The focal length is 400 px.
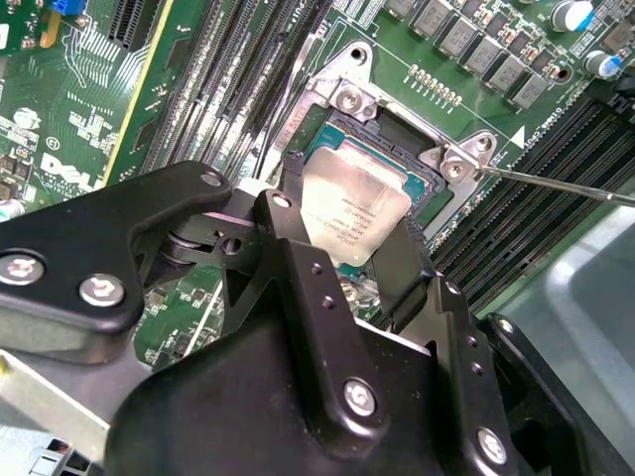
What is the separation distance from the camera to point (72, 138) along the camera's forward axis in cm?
14.9

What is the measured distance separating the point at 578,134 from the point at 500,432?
4.67 inches

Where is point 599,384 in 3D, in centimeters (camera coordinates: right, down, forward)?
(9.7, 5.1, 13.3)

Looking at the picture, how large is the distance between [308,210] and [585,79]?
0.342 feet

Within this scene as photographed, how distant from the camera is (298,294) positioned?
7.6 cm

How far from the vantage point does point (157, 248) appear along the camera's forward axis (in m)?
0.094

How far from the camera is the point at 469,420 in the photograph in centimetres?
7.0

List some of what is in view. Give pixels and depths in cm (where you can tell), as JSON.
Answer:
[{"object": "thin lever", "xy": [556, 182]}, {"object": "cpu", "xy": [359, 203], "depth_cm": 14.2}]

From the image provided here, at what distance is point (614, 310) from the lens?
0.465 feet

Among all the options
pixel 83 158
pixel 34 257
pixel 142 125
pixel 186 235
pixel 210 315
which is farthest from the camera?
pixel 210 315

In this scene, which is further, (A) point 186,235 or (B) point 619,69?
(B) point 619,69

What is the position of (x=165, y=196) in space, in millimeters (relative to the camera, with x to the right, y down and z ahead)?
(-34, -9, 90)

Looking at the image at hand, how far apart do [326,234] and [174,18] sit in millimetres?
83

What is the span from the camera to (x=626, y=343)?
0.435 feet

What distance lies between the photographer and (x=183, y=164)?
0.343 feet

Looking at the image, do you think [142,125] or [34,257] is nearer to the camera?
[34,257]

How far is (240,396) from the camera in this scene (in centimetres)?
6.0

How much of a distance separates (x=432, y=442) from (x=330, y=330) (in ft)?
0.089
